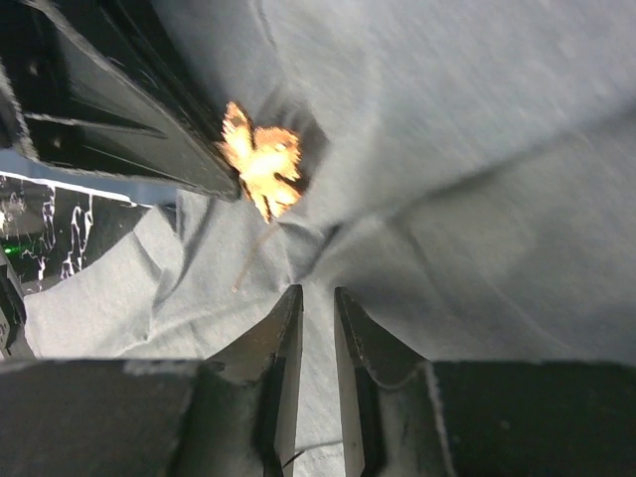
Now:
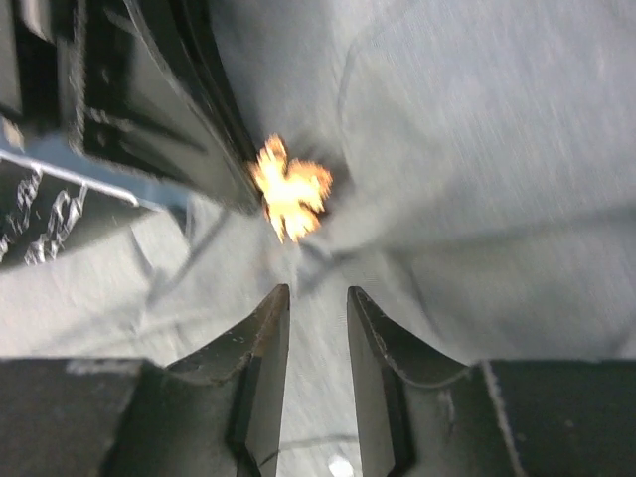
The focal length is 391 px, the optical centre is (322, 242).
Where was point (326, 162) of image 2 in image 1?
[301, 124]
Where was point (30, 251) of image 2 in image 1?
[63, 268]
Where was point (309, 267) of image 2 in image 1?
[300, 249]
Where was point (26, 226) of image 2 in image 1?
[53, 242]
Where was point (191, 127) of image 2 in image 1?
[139, 112]
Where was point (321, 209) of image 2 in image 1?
[298, 178]
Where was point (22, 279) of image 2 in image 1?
[61, 293]
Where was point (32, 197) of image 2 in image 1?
[52, 213]
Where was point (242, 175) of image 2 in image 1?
[210, 155]
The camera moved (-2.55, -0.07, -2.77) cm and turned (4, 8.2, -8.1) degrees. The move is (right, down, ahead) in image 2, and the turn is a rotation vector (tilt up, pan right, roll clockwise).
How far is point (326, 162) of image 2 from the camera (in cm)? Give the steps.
Match in image 1: (301, 124)
Lens distortion: small
With the camera's turn undone = (301, 124) rotated by (-4, -8.2, 8.1) degrees = (260, 146)
Parallax in x = 260 - 326 = -66 px
Pixels from centre = 260 - 322 = -62 px
Depth = (focal length · move right - pixels from centre · move ahead) / parallax = (391 · (-2.55) - (-62) · (-2.77)) / (-66) = (-997.05 - 171.74) / (-66) = -1168.79 / (-66) = 17.7 cm
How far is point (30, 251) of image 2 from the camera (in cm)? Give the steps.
Match in image 1: (63, 268)
Lens distortion: small
With the camera's turn undone = (63, 268) rotated by (-4, -8.2, 8.1) degrees = (-31, 255)
Parallax in x = -31 - 30 = -61 px
Pixels from centre = -31 - 322 = -353 px
Depth = (focal length · move right - pixels from centre · move ahead) / parallax = (391 · (-2.55) - (-353) · (-2.77)) / (-61) = (-997.05 - 977.81) / (-61) = -1974.86 / (-61) = 32.4 cm
